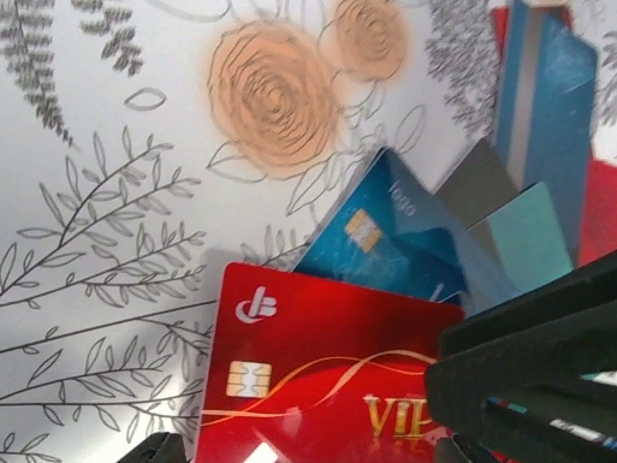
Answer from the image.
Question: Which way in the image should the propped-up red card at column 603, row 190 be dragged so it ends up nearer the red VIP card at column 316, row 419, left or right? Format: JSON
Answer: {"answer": "left"}

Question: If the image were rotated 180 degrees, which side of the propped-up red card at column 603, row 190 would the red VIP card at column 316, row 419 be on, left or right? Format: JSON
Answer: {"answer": "right"}

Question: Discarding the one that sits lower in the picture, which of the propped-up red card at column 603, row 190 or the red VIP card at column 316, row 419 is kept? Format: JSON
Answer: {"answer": "the propped-up red card"}

